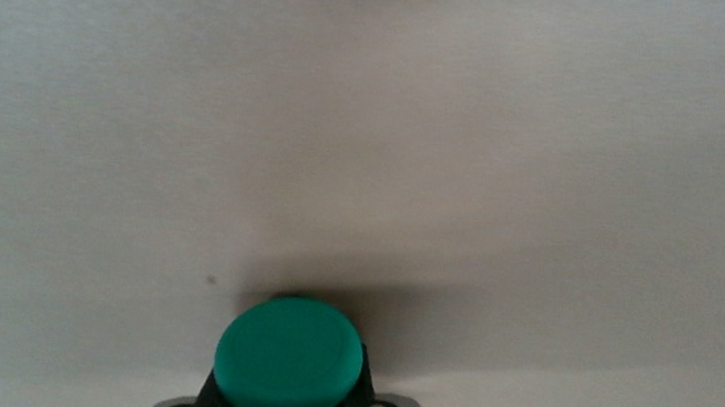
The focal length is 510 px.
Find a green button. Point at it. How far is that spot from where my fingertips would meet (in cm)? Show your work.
Where the fingertips would meet: pixel (294, 373), depth ~ 16.4 cm
Green button: pixel (289, 360), depth ~ 12.9 cm
Ahead = object depth - fingertip depth = 12.9 - 16.4 = -3.5 cm
Right of the fingertips ~ 0.1 cm
Down from the fingertips ~ -1.7 cm
Distance = sqrt(ahead**2 + right**2 + down**2) = sqrt((-3.5)**2 + 0.1**2 + (-1.7)**2) = 3.9 cm
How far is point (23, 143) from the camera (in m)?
0.130
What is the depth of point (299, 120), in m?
0.120
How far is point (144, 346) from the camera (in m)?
0.161
